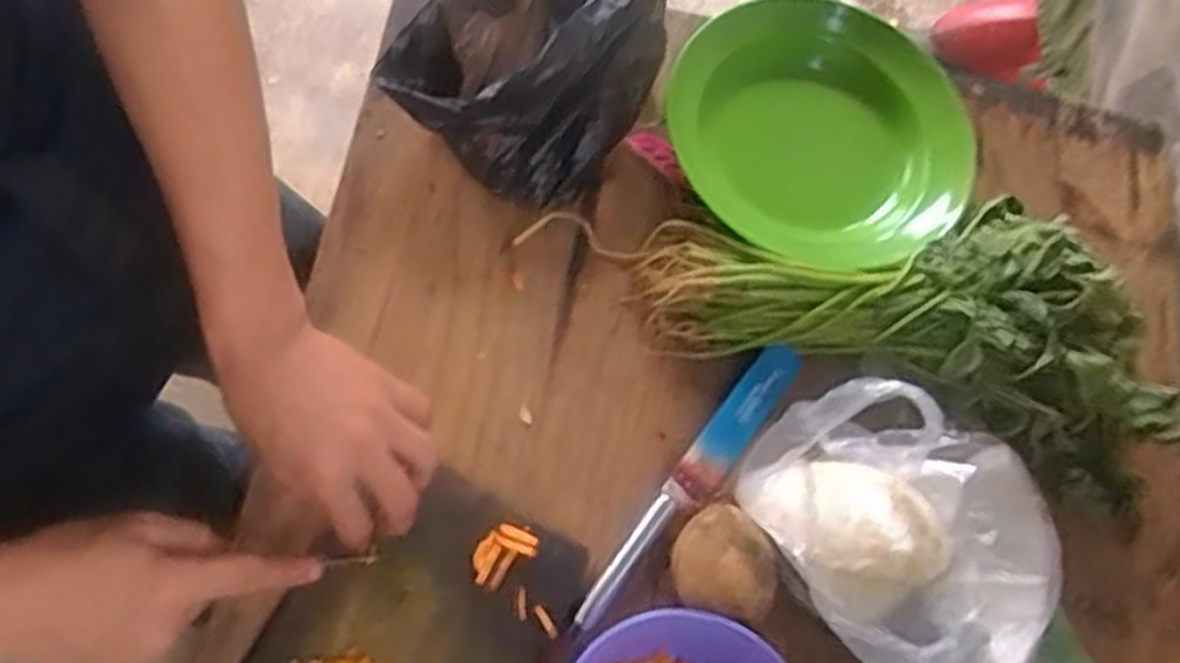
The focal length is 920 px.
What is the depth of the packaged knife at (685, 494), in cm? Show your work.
Edges: (790, 348), (577, 640)
True size across the line of sight ≈ 22.3 cm
Apparent size = sqrt((790 - 577)^2 + (640 - 348)^2) = 361 px
Distance = focal length * true size / apparent size = 920 * 22.3 / 361 = 56.8 cm
